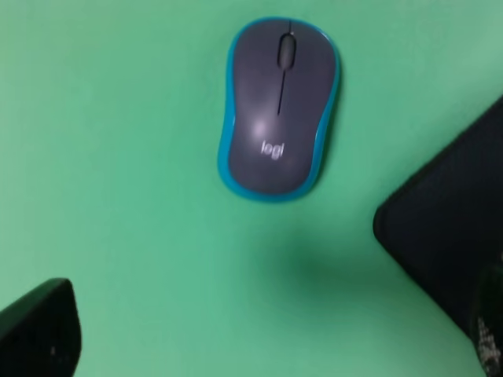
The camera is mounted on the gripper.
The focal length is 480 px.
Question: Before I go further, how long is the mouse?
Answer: 0.097 metres

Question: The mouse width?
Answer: 0.055 metres

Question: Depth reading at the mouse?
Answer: 0.241 metres

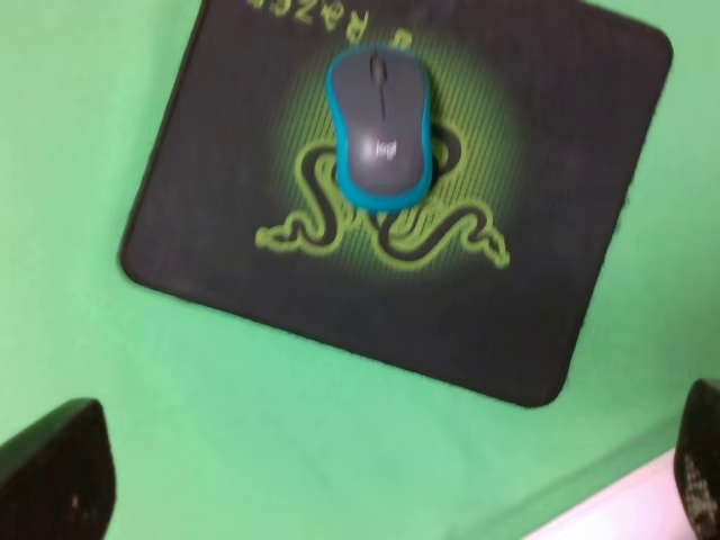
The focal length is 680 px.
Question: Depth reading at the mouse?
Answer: 0.381 metres

